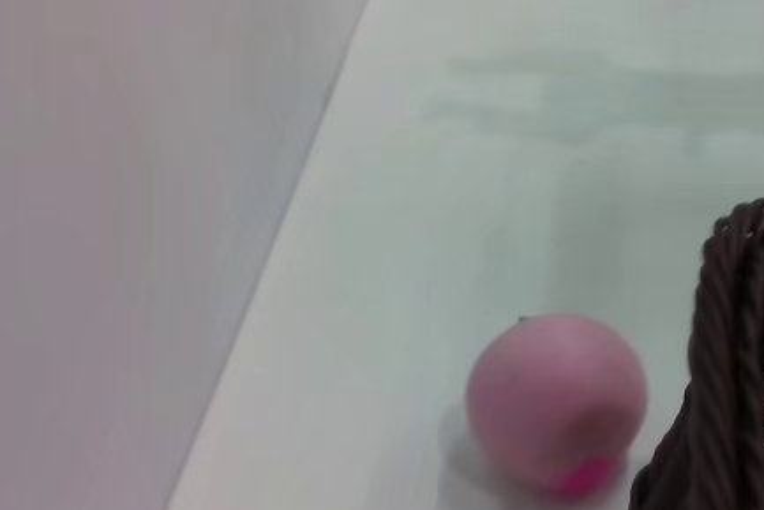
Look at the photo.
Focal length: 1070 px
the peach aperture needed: 0.062 m
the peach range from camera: 0.364 m
